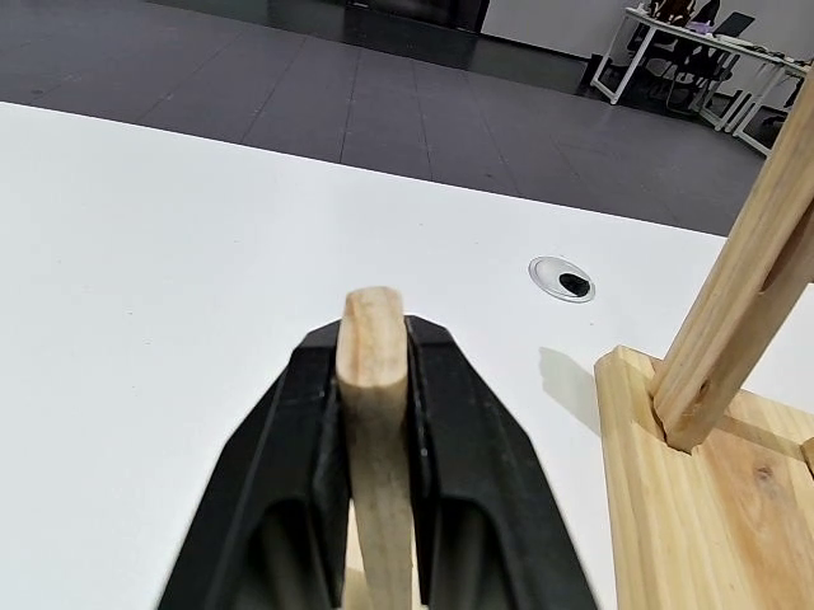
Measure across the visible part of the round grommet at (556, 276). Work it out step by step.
Actual size ~ 5.9 cm
Edges: (530, 265), (594, 293)
Apparent size = sqrt((594 - 530)**2 + (293 - 265)**2) = 70 px
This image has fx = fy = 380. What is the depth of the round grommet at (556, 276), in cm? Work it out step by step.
Distance from the camera = focal length * actual size / apparent size = 380 * 5.9 / 70 = 32.0 cm
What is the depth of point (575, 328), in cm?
29.7
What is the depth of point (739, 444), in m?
0.219
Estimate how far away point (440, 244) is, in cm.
34.3
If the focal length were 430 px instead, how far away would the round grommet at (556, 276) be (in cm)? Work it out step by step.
Distance from the camera = focal length * actual size / apparent size = 430 * 5.9 / 70 = 36.2 cm
